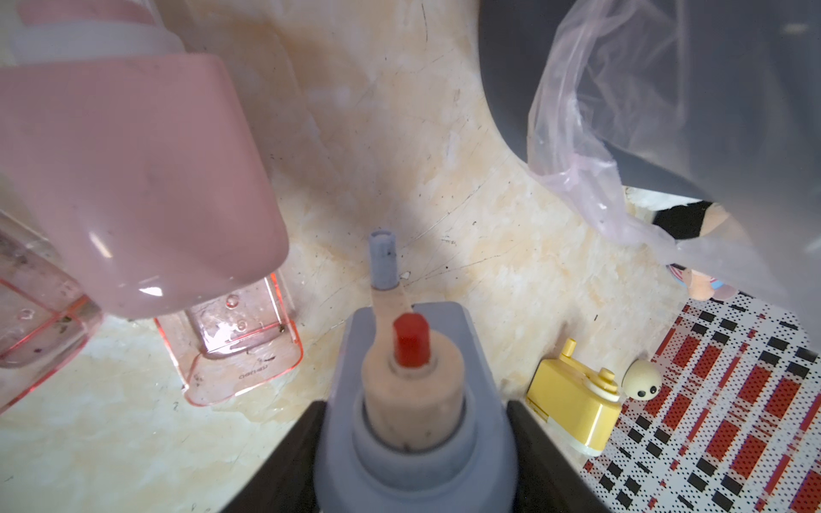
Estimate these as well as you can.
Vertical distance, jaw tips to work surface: 12 cm
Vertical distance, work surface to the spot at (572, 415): 6 cm
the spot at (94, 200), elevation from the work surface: 8 cm
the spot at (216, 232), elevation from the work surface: 8 cm
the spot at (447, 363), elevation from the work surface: 13 cm
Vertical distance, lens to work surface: 18 cm
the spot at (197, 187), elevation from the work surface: 8 cm
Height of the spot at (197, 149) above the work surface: 8 cm
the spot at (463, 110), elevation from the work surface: 0 cm
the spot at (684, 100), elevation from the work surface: 14 cm
